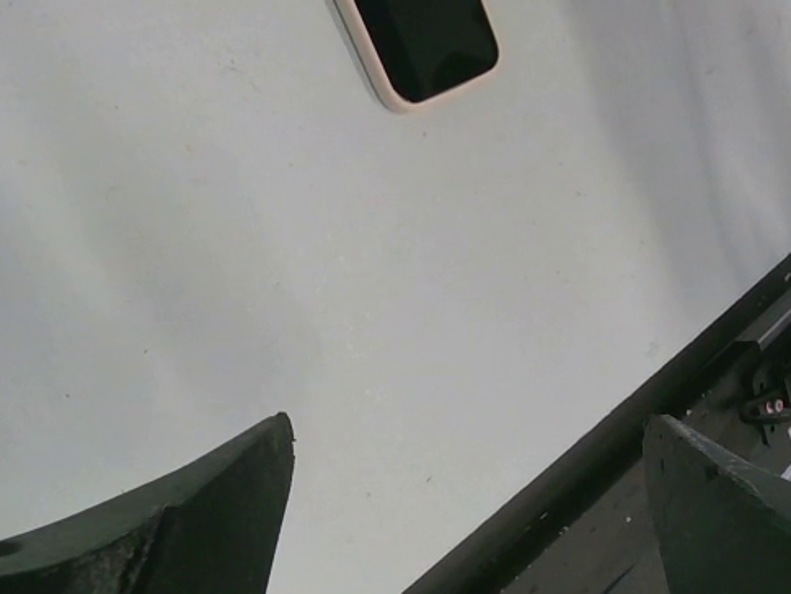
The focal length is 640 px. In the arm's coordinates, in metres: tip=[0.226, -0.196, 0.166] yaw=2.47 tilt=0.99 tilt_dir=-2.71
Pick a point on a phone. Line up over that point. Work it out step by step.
Phone: pixel (411, 12)
Spot straight below the gripper: (264, 386)
Error right in the picture: about 0.067 m
Error up in the picture: about 0.175 m
Picture right, in the arm's axes = (cos(yaw), sin(yaw)) = (cos(2.47), sin(2.47)) = (-0.783, 0.622)
Picture up, in the arm's axes = (-sin(yaw), cos(yaw)) = (-0.622, -0.783)
Move = error right * picture right + error up * picture up = 0.067 * (-0.783, 0.622) + 0.175 * (-0.622, -0.783) = (-0.161, -0.095) m
Target = tip + move = (0.226, -0.196) + (-0.161, -0.095) = (0.065, -0.291) m
Distance to move = sqrt((-0.161)^2 + (-0.095)^2) = 0.187 m
Lined up already (within 0.02 m)? 0.187 >= 0.02, so no
